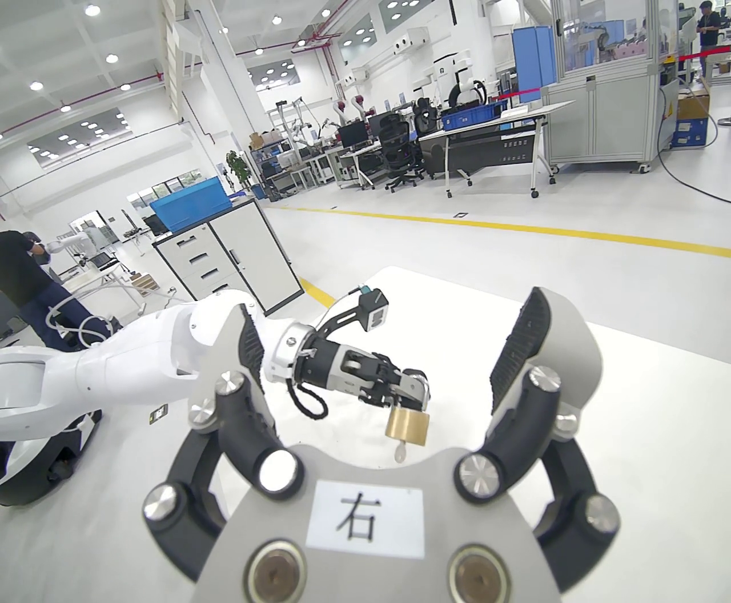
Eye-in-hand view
The camera's distance to pixel x=657, y=90 is greater than its distance to pixel x=595, y=403 by 5.2 feet.
Weighing pixel x=230, y=218 against pixel x=272, y=138 for camera distance, the nearer is pixel x=230, y=218.
Pixel x=148, y=180 appears at a camera distance of 18.4 feet.
Of pixel x=372, y=396 and pixel x=585, y=230, the one in front from the camera's view is pixel x=372, y=396.
